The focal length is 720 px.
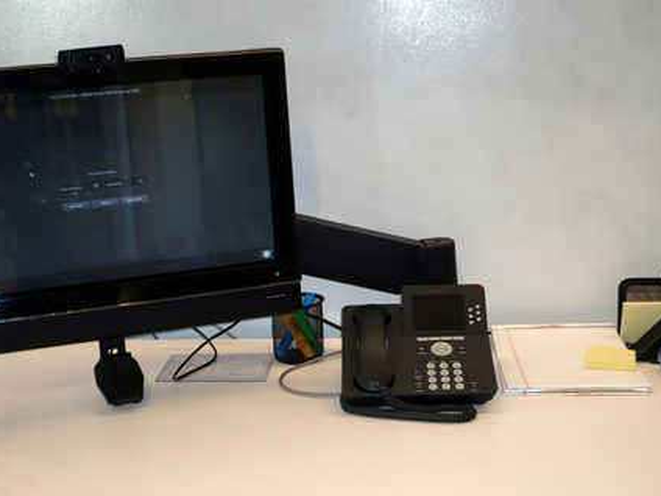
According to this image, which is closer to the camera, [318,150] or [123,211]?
[123,211]

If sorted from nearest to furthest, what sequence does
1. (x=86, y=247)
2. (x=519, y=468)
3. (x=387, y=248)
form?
(x=519, y=468)
(x=86, y=247)
(x=387, y=248)

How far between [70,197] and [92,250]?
9 centimetres

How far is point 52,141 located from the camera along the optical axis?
3.58 ft

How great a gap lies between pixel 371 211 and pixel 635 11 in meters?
0.64

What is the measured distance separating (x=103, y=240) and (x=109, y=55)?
0.29 m

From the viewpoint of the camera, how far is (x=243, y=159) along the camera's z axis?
1.17 m

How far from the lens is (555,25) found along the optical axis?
1.41 meters

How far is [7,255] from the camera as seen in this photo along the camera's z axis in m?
1.10

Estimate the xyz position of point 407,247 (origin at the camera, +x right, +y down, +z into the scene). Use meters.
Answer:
(0.15, 0.00, 1.36)

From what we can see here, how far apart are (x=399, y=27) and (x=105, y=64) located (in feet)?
2.02

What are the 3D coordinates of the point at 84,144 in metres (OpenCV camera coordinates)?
(-0.38, -0.16, 1.10)

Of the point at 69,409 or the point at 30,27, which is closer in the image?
the point at 69,409

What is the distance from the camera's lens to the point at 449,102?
4.78 feet

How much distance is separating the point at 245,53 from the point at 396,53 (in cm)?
41

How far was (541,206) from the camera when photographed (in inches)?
58.7

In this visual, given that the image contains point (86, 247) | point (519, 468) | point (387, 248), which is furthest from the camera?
point (387, 248)

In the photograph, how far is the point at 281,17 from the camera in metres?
1.44

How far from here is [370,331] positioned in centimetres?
118

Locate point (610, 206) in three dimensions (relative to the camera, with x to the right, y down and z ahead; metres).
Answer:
(0.57, -0.08, 1.48)

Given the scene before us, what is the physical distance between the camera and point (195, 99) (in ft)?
3.72

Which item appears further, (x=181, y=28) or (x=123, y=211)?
(x=181, y=28)

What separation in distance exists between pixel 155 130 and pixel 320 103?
1.48 ft
